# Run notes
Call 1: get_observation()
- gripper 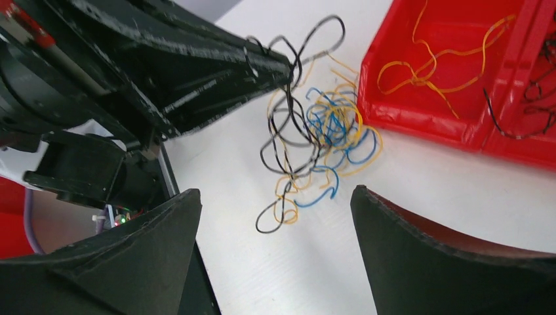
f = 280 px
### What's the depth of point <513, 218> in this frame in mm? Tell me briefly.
Roughly 248 millimetres.

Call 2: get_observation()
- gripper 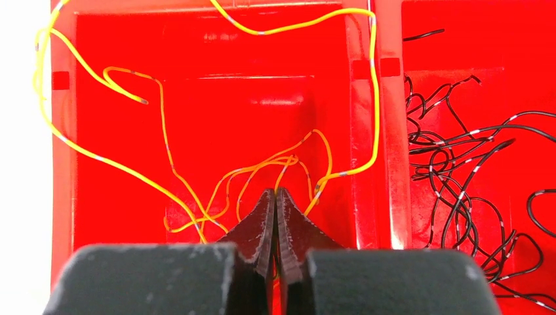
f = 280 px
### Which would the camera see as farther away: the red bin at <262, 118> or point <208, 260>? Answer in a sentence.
It would be the red bin at <262, 118>.

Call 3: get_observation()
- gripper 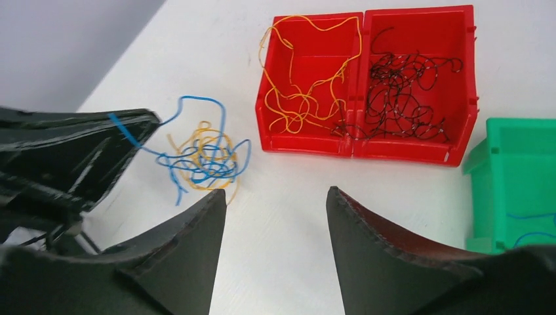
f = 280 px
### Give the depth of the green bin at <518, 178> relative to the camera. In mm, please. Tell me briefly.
Depth: 323 millimetres.

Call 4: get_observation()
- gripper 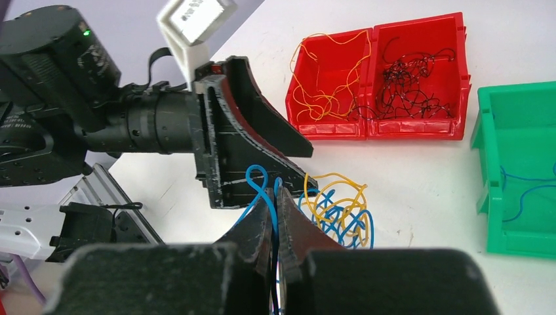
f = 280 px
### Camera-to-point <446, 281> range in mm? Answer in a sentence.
It's roughly 31 millimetres from the lens.

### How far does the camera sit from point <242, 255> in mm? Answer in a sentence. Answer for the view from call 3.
The depth is 382 millimetres.

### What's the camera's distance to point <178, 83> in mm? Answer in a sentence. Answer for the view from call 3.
That's 503 millimetres.

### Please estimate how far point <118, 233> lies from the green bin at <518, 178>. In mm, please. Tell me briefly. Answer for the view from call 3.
Approximately 550 millimetres.

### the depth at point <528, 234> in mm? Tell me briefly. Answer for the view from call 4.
Around 271 millimetres.

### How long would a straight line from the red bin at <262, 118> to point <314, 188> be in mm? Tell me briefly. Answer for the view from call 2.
About 53 millimetres apart.

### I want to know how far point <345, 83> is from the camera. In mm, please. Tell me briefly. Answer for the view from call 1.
Estimated at 371 millimetres.

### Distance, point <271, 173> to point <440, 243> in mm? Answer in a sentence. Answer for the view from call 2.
That's roughly 116 millimetres.

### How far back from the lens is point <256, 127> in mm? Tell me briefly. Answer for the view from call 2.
Roughly 173 millimetres from the viewpoint.

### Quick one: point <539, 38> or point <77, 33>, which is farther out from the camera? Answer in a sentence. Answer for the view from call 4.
That's point <539, 38>.

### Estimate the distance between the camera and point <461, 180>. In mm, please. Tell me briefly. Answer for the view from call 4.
Somewhere near 361 millimetres.

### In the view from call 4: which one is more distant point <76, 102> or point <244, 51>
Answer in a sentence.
The farther one is point <244, 51>.

